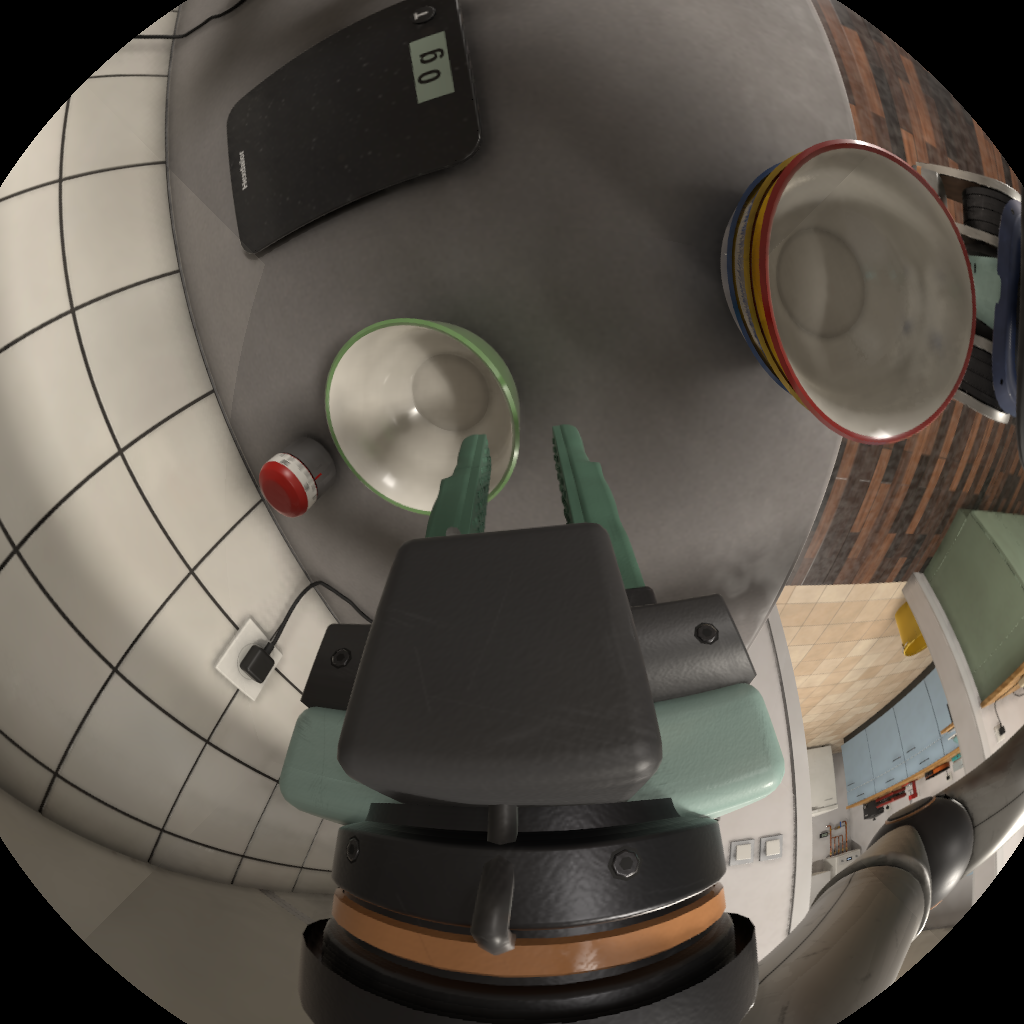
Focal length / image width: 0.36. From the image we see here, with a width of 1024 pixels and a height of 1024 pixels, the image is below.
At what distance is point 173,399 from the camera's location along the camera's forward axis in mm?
258

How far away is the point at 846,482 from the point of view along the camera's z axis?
1.01 m

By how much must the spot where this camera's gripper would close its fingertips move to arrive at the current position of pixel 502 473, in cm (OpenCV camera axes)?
(-1.0, 0.7, 5.2)

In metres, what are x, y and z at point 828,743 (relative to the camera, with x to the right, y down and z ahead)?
(3.695, 2.703, 2.491)

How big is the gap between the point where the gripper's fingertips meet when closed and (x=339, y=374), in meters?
0.13

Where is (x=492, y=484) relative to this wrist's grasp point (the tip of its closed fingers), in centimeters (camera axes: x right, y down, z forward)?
(-1.6, 1.3, 6.1)

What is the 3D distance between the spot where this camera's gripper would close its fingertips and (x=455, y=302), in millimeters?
130

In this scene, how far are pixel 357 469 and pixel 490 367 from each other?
0.413ft

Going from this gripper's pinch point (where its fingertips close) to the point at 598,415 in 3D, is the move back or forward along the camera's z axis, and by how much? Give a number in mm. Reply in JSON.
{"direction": "forward", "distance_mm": 79}

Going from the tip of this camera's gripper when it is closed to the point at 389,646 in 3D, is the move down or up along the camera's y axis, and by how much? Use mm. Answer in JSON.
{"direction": "down", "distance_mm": 45}

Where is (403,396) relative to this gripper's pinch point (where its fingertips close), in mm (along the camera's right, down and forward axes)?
(-86, -57, 93)

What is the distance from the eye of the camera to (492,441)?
0.26m

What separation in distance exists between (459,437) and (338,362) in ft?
0.36

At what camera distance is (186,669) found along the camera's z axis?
270mm

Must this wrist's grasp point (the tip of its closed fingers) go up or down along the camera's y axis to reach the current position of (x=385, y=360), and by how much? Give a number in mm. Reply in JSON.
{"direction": "up", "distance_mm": 75}

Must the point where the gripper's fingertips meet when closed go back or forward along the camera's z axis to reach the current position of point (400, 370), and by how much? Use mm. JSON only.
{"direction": "forward", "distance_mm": 77}

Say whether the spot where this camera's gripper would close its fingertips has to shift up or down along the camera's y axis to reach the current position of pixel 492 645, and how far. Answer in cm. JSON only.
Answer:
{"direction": "down", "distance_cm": 4.4}

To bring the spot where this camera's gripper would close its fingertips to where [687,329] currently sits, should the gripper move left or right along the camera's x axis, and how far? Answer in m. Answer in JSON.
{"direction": "right", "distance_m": 0.107}

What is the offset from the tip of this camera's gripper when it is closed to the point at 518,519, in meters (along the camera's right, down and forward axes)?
(0.002, 0.037, 0.154)

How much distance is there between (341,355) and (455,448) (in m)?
0.11
